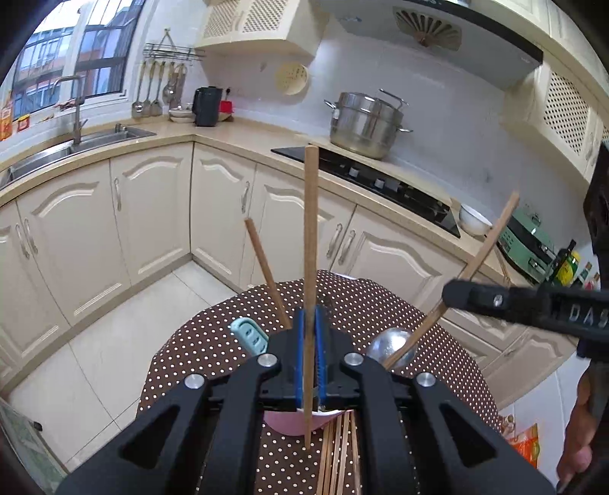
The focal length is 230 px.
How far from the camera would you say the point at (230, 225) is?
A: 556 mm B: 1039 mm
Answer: B
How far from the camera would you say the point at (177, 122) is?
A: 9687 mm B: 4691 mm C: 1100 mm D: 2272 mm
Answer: C
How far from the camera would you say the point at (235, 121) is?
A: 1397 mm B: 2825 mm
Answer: A
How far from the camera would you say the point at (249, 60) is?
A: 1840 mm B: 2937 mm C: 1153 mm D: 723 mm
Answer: C
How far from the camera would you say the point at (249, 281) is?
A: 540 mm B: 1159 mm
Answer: B
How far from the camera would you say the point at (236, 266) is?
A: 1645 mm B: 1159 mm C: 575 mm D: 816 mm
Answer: B
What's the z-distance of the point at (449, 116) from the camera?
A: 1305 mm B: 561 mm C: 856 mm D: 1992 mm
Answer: C
